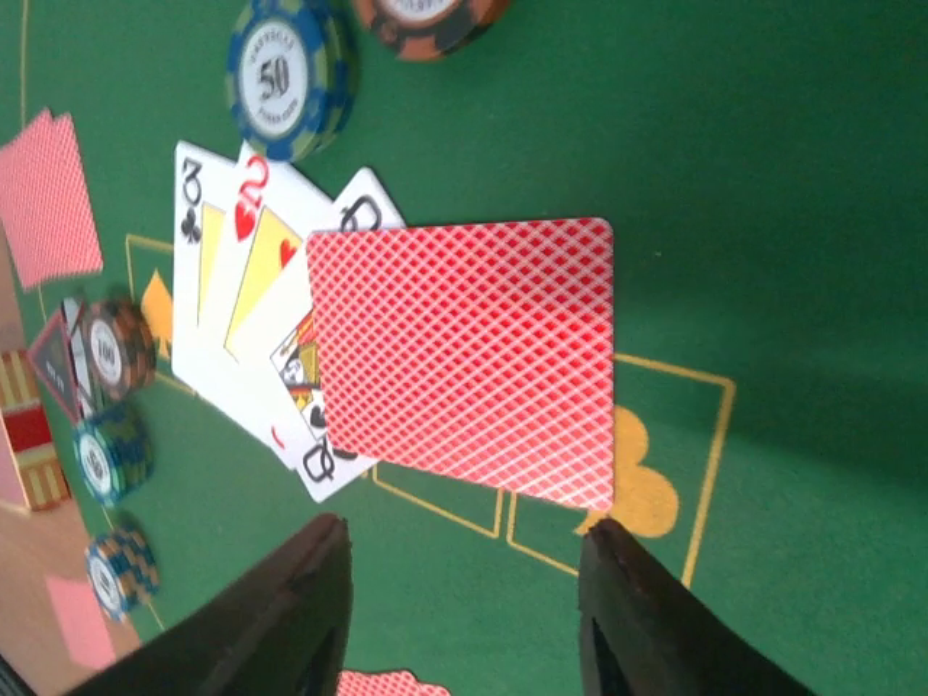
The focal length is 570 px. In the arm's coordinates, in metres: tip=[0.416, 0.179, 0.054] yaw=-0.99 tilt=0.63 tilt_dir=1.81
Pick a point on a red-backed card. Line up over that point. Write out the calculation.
Red-backed card: at (466, 334)
Spot straight below the gripper: (572, 464)
Offset right in the image ≈ -0.028 m
Offset up in the image ≈ 0.026 m
Image right, in the arm's axes = (cos(yaw), sin(yaw)) = (cos(-0.99), sin(-0.99)) = (0.549, -0.836)
Image up, in the arm's axes = (-sin(yaw), cos(yaw)) = (0.836, 0.549)
Move = offset right · image right + offset up · image up = -0.028 · (0.549, -0.836) + 0.026 · (0.836, 0.549) = (0.006, 0.038) m
New position = tip + move = (0.416, 0.179) + (0.006, 0.038) = (0.422, 0.217) m
Length of the move = √(0.006² + 0.038²) = 0.038 m
Lined up to begin with (within 0.02 m)? 0.038 ≥ 0.02, so no
